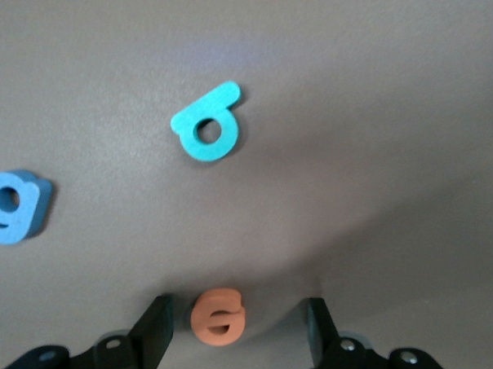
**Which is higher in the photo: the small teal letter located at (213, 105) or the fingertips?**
the small teal letter located at (213, 105)

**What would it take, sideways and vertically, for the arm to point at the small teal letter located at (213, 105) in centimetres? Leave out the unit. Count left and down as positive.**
[1.0, -10.0]

